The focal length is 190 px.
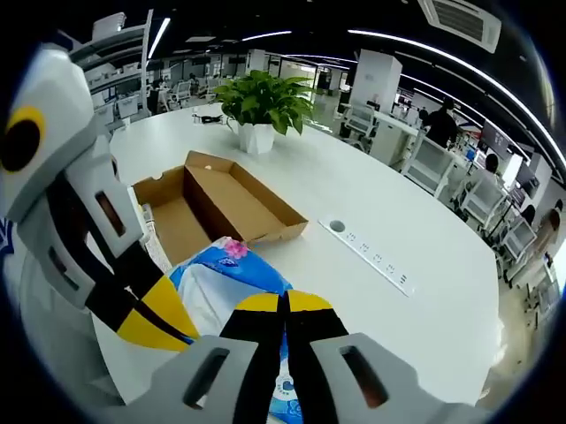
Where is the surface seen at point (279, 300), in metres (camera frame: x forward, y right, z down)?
(0.090, -0.003, 0.049)

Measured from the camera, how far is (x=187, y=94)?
4.065m

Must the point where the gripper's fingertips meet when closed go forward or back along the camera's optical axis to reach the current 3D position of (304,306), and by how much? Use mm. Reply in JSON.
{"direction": "back", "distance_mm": 44}

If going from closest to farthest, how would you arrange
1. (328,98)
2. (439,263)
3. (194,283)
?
1. (194,283)
2. (439,263)
3. (328,98)

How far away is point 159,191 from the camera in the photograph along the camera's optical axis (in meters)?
0.394

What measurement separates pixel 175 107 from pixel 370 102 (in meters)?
5.505

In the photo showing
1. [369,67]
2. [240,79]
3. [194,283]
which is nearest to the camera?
[194,283]

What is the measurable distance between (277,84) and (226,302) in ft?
2.118

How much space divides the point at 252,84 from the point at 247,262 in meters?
0.593

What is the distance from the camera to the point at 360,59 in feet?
12.288

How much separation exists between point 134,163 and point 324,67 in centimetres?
663.6

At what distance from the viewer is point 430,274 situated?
1.155 feet

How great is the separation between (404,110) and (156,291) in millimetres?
5957

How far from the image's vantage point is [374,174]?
71.2 cm

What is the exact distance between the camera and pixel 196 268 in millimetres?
117

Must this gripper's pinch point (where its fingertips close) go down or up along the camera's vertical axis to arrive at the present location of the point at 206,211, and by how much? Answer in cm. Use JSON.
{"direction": "up", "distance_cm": 4.9}

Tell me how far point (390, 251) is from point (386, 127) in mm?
2800

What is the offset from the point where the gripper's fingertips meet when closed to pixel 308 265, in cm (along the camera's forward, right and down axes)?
(22.9, 3.7, 5.8)

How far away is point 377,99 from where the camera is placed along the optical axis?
13.336 ft

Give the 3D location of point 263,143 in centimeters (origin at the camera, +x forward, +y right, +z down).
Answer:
(68.1, -7.7, -25.0)

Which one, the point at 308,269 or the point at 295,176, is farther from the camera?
the point at 295,176

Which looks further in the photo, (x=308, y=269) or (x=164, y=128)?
(x=164, y=128)

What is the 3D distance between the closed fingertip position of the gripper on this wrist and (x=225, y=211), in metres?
0.232

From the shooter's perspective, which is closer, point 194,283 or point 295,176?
point 194,283

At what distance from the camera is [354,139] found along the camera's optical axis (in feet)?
11.026

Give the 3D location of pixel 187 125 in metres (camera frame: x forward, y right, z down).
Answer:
(0.936, -0.587, -0.501)

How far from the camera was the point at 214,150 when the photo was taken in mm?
690
